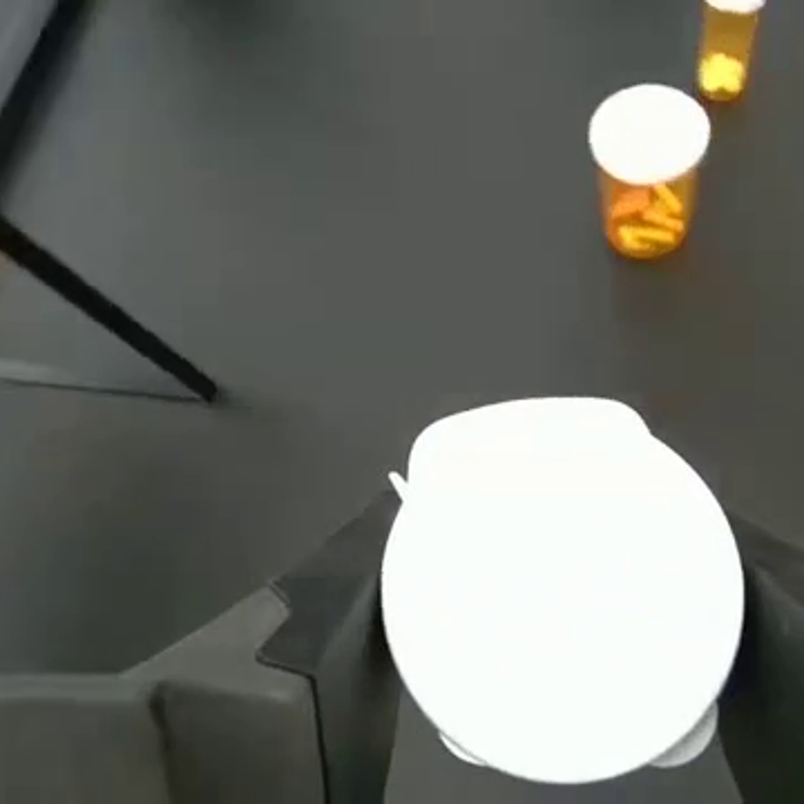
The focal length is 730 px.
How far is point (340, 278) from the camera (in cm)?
37.7
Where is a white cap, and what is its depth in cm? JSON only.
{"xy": [651, 130], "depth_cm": 29.4}
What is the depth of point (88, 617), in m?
0.33
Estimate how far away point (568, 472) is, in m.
0.08
